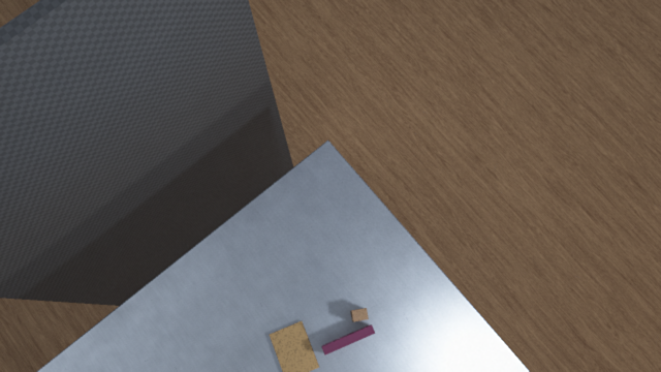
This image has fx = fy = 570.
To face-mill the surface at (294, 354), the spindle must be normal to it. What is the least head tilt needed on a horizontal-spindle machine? around 90°
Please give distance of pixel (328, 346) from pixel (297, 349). around 7.3 cm
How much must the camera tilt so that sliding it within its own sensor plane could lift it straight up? around 77°
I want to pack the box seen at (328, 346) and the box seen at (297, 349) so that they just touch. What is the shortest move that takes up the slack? around 1.8 cm
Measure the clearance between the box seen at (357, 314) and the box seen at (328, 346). around 1.0 cm
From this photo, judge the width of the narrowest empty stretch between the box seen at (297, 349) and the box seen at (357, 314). around 8.1 cm
